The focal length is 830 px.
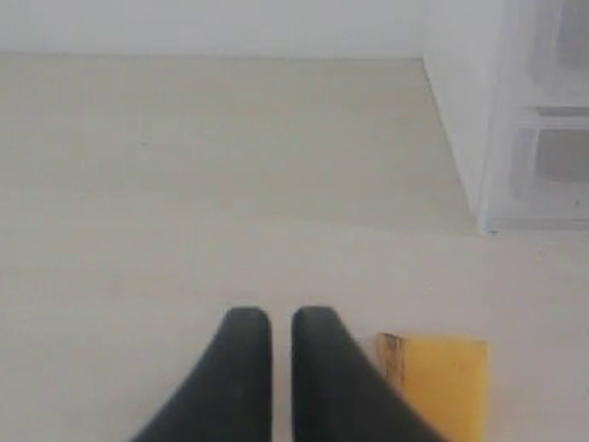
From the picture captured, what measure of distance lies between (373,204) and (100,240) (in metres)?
0.163

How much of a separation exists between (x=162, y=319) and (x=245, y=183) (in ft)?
0.437

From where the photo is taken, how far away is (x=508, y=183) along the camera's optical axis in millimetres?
465

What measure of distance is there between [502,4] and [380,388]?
369 mm

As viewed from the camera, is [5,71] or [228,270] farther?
[5,71]

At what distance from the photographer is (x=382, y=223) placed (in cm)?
48.8

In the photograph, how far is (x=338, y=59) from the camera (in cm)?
68.1

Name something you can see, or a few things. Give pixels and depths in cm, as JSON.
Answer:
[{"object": "sponge", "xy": [443, 383], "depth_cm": 34.1}]

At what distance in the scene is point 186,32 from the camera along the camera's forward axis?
66.9 centimetres

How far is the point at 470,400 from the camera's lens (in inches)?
13.49

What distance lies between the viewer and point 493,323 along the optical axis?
1.368ft

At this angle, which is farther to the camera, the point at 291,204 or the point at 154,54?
the point at 154,54

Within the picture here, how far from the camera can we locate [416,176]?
0.532m

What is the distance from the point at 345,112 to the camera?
1.982ft

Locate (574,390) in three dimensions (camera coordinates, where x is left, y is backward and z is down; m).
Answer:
(-0.125, -0.381, 0.076)

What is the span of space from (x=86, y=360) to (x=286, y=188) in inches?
7.02

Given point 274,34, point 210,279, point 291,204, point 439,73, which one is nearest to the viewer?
point 210,279

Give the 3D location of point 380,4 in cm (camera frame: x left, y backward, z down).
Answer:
(-6.8, -65.0, -17.2)
